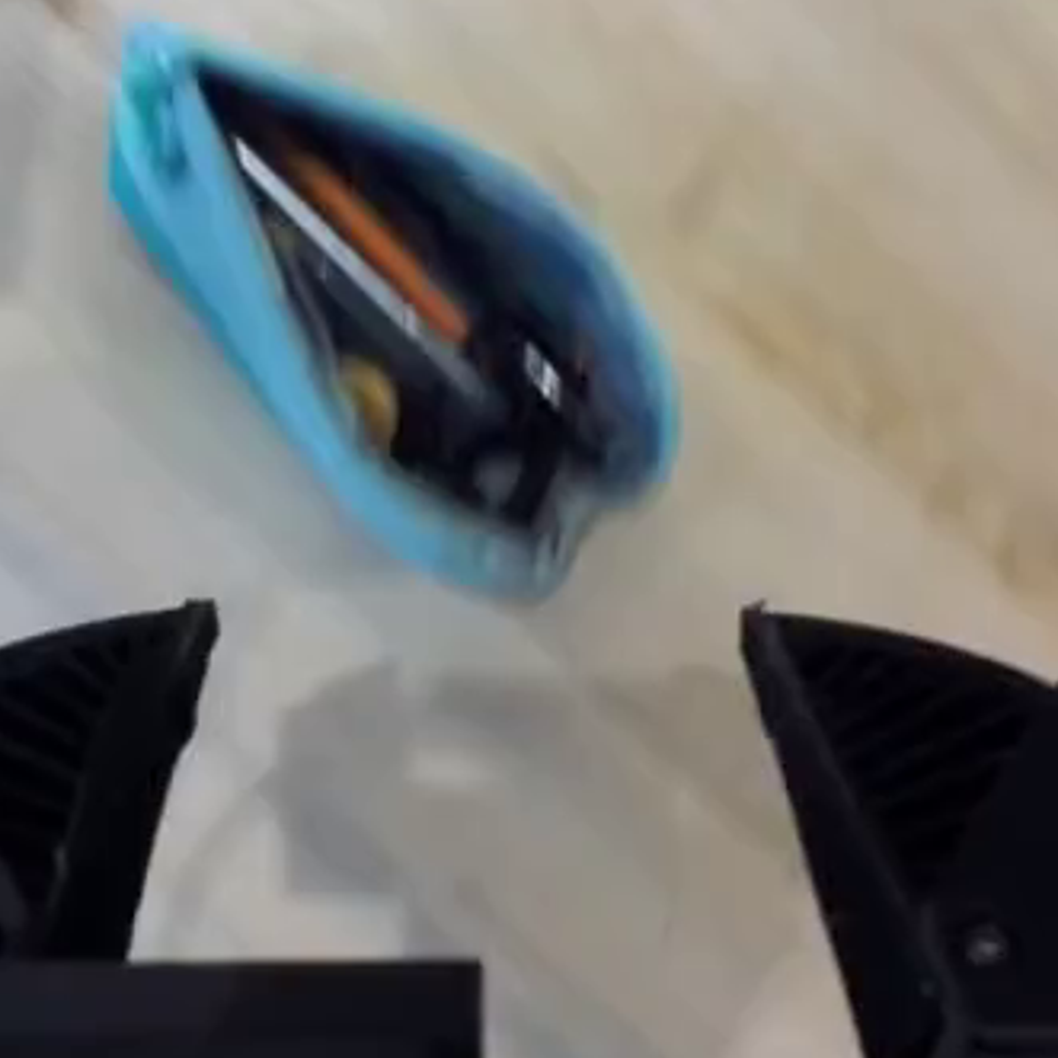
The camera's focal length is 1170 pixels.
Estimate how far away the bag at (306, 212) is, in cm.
36.7
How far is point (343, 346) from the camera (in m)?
0.398
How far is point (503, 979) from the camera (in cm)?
41.7
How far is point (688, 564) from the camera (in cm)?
43.2
